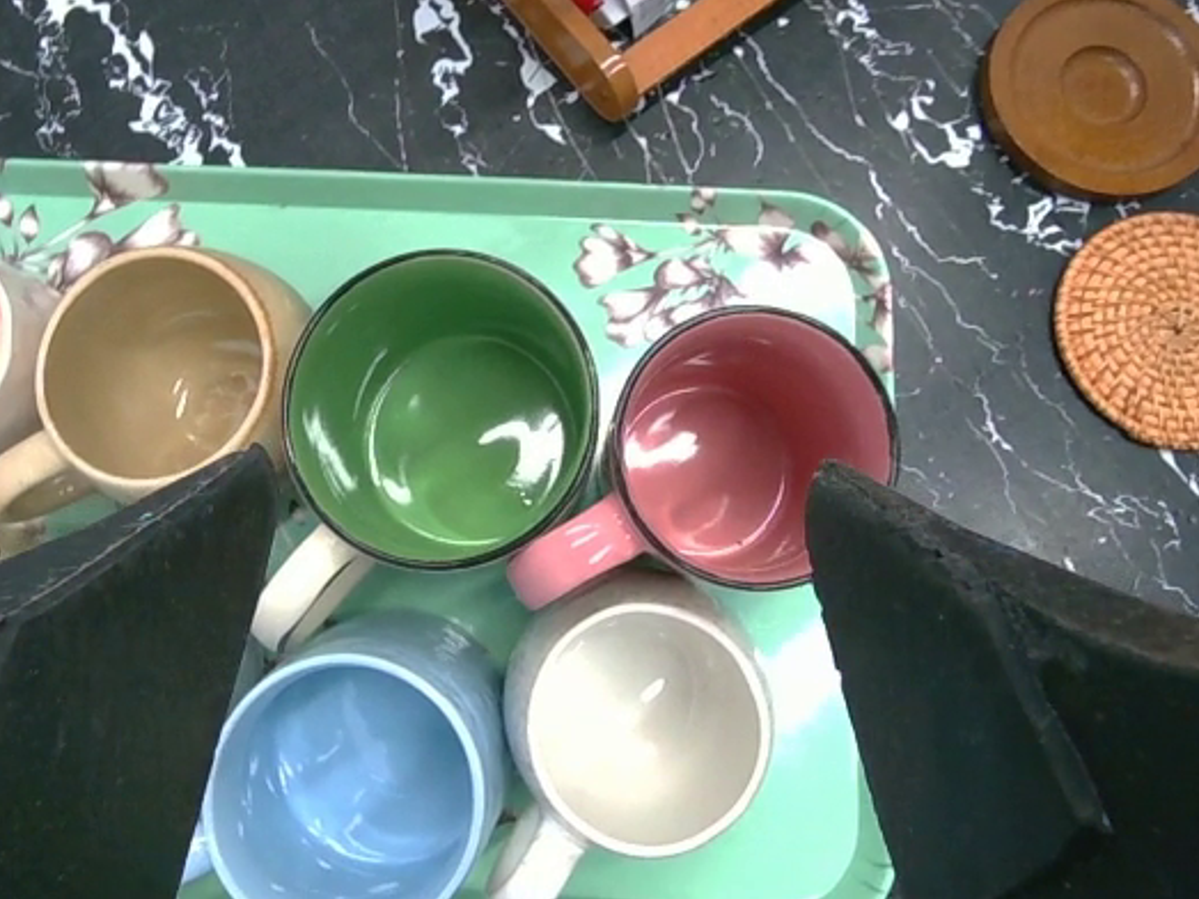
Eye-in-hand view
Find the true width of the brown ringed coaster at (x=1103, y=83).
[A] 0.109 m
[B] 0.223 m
A
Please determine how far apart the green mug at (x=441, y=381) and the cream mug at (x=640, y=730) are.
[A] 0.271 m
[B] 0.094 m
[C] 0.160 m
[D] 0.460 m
C
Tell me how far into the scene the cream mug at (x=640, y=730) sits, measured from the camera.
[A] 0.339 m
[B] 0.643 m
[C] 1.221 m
A
